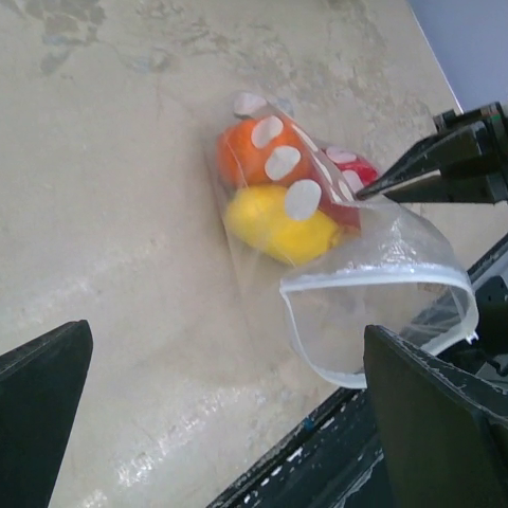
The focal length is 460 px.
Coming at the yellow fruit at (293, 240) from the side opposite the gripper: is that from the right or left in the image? right
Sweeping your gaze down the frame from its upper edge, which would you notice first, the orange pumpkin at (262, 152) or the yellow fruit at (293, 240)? the orange pumpkin
